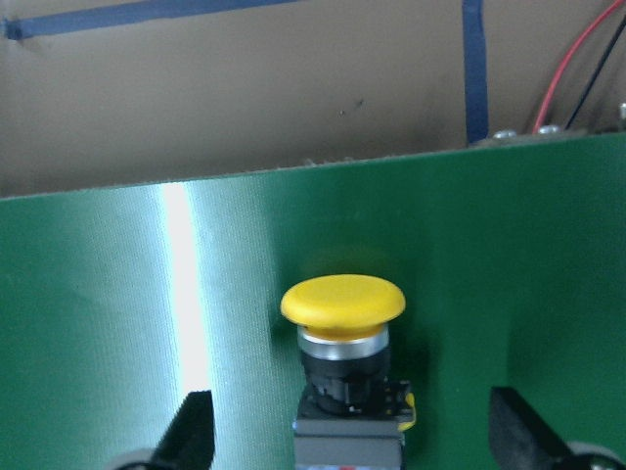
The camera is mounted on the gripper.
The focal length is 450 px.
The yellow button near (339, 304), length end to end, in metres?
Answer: It comes to about 0.041 m.
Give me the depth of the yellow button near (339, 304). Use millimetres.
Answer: Maybe 145 mm.
